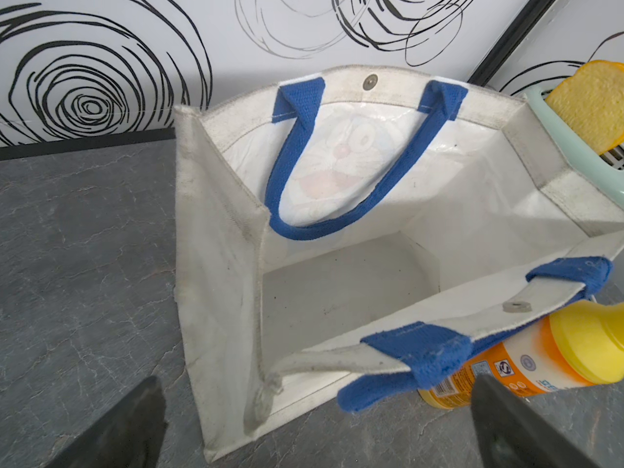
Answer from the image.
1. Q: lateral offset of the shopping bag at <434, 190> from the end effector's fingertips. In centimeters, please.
14.1 cm to the right
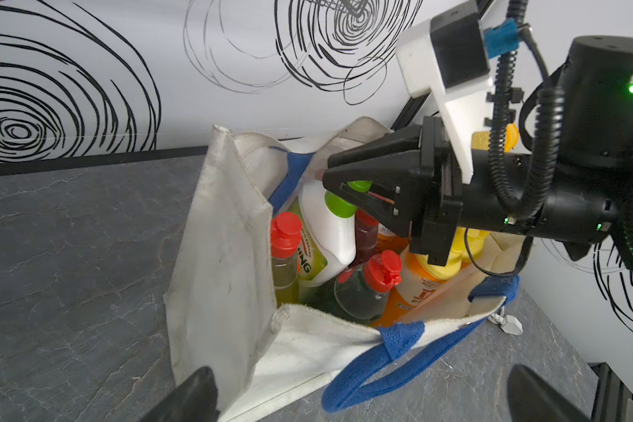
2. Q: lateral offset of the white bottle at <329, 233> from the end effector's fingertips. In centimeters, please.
2.7 cm to the left
